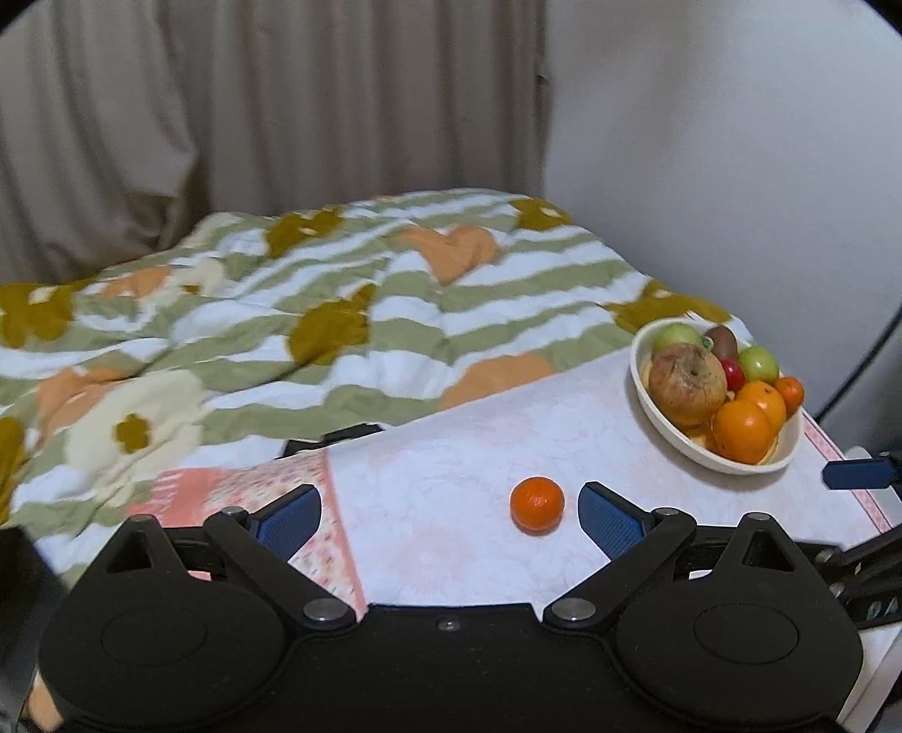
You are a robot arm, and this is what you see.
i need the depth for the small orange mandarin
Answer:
About 10.5 inches.
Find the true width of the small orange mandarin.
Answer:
About 1.5 inches.
